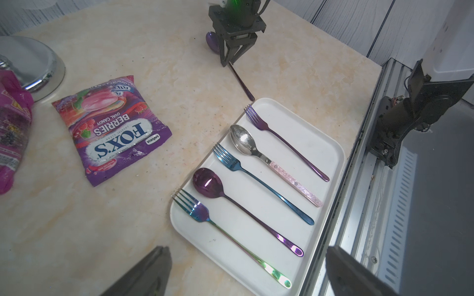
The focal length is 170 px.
viewer distance to the purple spoon at pixel (206, 181):
9.8 inches.
forward gripper travel left to the silver spoon at pixel (242, 140):
8.5 inches.
gripper advance to level with the pink handle at pixel (297, 185):
7.0 inches.
gripper advance needed to reach the purple candy bag at pixel (117, 131):
7.0 inches.
the purple spoon at pixel (206, 181) sideways distance from gripper:
2.0 inches to the left.
L/R of the pink handle at pixel (297, 185) w.r.t. gripper:
Right.
lateral and vertical TCP move to the purple candy bag at pixel (117, 131):
7.4 inches to the left / 0.1 inches up.
